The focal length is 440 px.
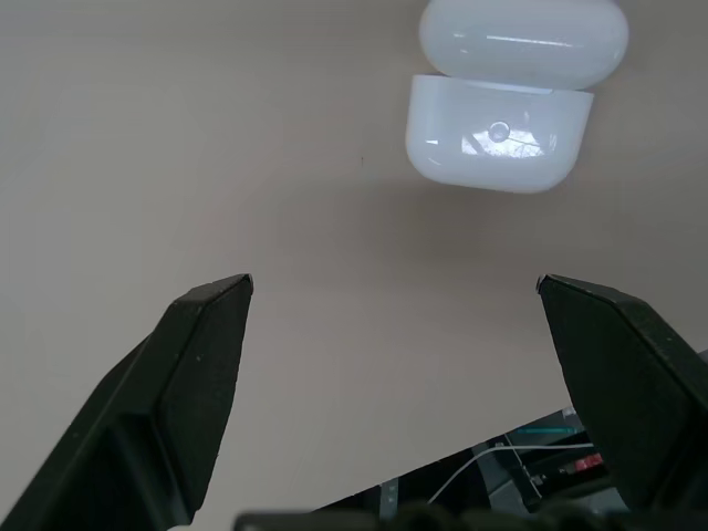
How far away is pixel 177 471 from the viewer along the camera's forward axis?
0.214ft

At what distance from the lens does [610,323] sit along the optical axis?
0.076 meters

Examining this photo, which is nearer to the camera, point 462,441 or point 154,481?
point 154,481

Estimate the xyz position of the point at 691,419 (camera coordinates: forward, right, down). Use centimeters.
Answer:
(6.0, 4.7, 2.1)

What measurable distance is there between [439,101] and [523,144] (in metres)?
0.026

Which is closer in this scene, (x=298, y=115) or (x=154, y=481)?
(x=154, y=481)

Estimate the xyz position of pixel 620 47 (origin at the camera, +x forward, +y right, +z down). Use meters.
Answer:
(0.103, 0.064, -0.054)

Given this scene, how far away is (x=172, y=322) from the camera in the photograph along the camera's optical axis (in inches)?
2.83

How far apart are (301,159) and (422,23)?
0.057 m

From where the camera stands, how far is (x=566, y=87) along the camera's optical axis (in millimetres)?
113

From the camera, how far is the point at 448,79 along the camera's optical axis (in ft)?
0.385

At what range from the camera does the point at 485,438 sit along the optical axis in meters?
0.171

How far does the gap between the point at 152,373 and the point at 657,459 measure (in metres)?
0.076

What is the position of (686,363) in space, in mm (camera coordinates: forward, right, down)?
(65, 50, 14)

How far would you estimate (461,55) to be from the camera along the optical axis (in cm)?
11.0

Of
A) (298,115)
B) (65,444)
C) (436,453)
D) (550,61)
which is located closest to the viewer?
(65,444)

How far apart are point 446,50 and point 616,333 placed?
0.078 meters

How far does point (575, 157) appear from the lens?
0.405ft

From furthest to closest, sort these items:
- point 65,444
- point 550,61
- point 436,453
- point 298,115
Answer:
point 436,453 → point 298,115 → point 550,61 → point 65,444

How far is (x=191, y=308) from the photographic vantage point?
0.245 feet
